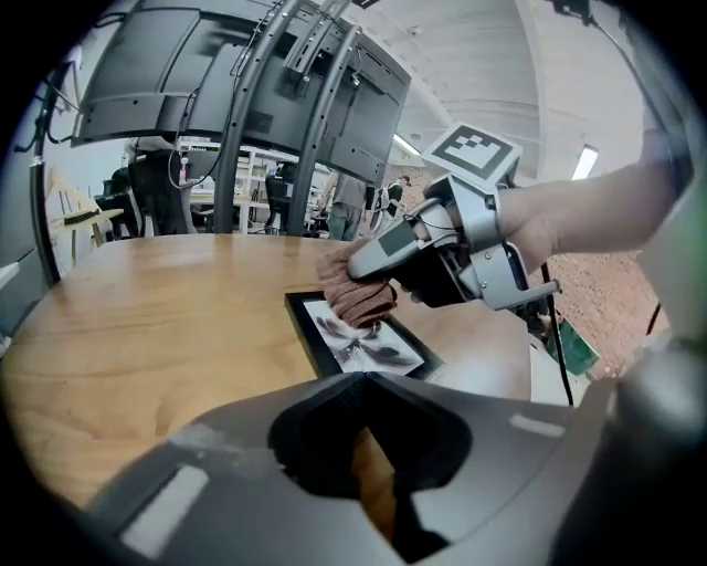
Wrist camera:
(1) When you look at this photo, can you tell me which of the two, the cloth located at (356, 294) or the point at (484, 270), is positioned farther away from the camera that took it?
Solution: The cloth located at (356, 294).
(2) Depth to the point at (405, 234), please. (Unit: centimetres)
Solution: 12.8cm.
(3) What depth would a depth sensor at the camera report for the point at (394, 394) in centimetres?
Solution: 7.8cm.
(4) If I drew a straight line from the point at (484, 270) to the cloth located at (356, 294), how long would it be in centimetres?
Solution: 11.4cm.
(5) what is distance of the point at (495, 366) to the camera
(Unit: centimetres)
Solution: 17.2cm.
